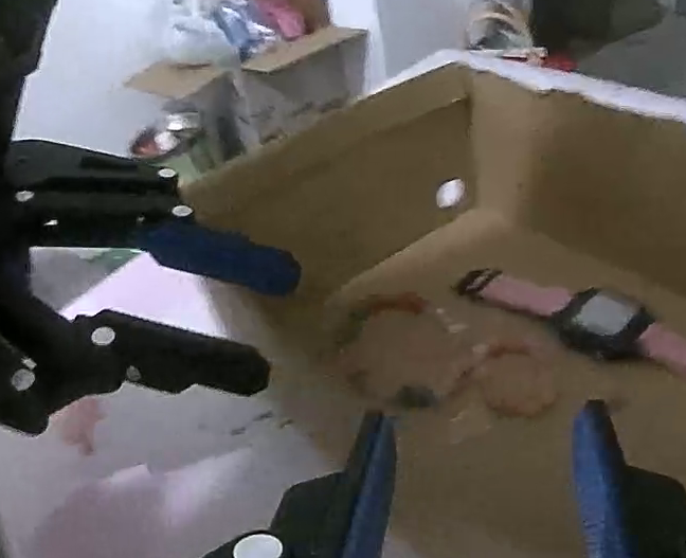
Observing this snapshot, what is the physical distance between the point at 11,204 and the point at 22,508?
0.228m

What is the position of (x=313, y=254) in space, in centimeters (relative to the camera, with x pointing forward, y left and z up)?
(38.2, 1.7, 1.4)

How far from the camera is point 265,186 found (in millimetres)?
347

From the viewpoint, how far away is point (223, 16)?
1.364m

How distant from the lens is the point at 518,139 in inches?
15.06

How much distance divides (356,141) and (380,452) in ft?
0.933

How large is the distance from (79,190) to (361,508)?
174mm

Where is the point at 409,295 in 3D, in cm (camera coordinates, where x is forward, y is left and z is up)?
(39.5, -4.0, -1.0)

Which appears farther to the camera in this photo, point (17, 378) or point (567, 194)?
point (567, 194)

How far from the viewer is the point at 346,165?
372 millimetres

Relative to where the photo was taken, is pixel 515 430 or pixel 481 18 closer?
pixel 515 430

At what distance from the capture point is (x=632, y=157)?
0.312 m

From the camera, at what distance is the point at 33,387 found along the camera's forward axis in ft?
0.502

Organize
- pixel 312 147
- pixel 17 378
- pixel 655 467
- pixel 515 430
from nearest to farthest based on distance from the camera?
pixel 17 378 → pixel 655 467 → pixel 515 430 → pixel 312 147

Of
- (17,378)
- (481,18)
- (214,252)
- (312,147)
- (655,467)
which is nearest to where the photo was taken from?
(17,378)

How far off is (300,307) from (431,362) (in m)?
0.088

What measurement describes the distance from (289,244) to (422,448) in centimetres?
13.7

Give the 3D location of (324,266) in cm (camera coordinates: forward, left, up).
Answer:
(38.9, 1.1, 0.8)

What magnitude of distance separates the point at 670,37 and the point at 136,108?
5.548 ft

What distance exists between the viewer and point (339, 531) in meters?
0.088

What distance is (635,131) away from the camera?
30.3cm

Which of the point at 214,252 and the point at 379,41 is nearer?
the point at 214,252

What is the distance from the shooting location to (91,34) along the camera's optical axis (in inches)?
56.46
